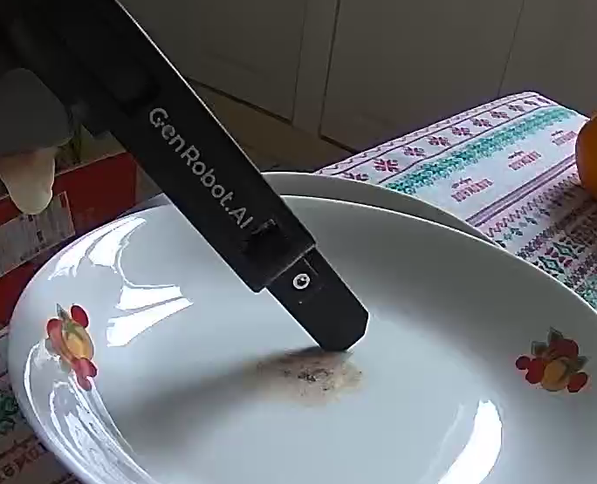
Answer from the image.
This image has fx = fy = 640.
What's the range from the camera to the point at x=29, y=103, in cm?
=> 17.7
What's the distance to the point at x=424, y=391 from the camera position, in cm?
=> 16.8
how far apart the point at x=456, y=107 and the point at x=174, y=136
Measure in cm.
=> 111.4
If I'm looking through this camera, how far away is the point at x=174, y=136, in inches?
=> 5.4
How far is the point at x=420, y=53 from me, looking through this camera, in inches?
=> 46.5
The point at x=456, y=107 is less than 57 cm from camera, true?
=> no
